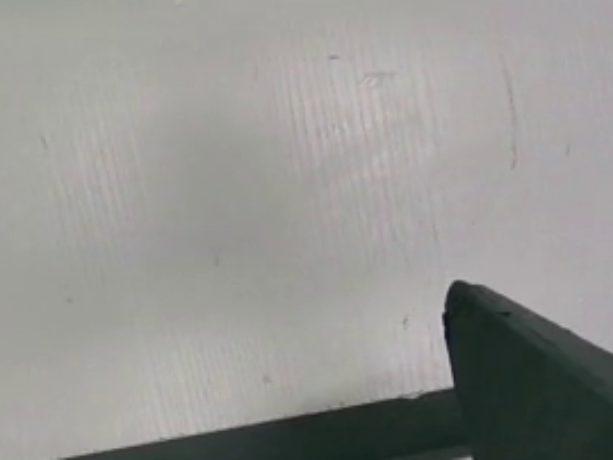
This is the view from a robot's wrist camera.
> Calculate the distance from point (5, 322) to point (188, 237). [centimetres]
approximately 10.7 cm
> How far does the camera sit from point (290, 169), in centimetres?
approximately 46.1 cm
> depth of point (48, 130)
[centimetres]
approximately 44.7 cm
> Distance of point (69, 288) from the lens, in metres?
approximately 0.458 m
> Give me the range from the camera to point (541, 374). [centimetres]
approximately 11.3 cm
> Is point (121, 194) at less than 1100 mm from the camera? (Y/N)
Y
